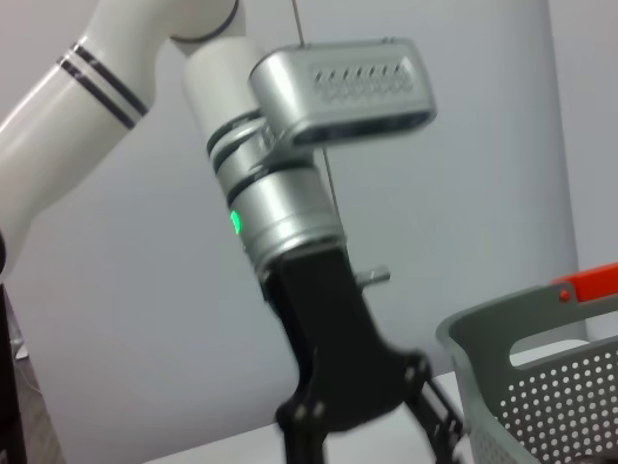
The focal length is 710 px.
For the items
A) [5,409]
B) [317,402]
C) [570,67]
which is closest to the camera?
[317,402]

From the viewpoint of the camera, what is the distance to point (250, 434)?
83.5 centimetres

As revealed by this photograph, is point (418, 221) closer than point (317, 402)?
No

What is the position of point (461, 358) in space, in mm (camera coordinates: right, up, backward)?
(104, -87, -481)

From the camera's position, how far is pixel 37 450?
2.568 meters

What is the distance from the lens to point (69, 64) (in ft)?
1.427

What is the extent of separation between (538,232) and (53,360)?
60.9 centimetres

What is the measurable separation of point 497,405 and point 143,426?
48.2 cm

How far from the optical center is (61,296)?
83.1 centimetres

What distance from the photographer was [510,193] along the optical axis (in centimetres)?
86.9

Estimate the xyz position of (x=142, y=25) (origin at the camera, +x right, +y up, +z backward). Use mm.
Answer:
(-100, 124, -439)

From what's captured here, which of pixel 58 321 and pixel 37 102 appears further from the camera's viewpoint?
pixel 58 321

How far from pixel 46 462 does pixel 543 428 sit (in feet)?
7.424

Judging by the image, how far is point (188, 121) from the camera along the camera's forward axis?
31.06 inches

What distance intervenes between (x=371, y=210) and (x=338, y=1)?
23.9 centimetres

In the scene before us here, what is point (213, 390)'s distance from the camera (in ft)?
2.891

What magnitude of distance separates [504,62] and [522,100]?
1.97 inches

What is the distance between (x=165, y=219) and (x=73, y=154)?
38.2 centimetres

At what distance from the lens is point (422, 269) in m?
0.882

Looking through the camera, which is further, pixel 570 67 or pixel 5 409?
pixel 5 409

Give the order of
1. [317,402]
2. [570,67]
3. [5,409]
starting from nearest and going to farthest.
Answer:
[317,402], [570,67], [5,409]

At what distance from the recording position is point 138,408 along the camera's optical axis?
0.875 metres

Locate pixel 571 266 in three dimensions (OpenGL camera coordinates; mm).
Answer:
(339, -44, -910)
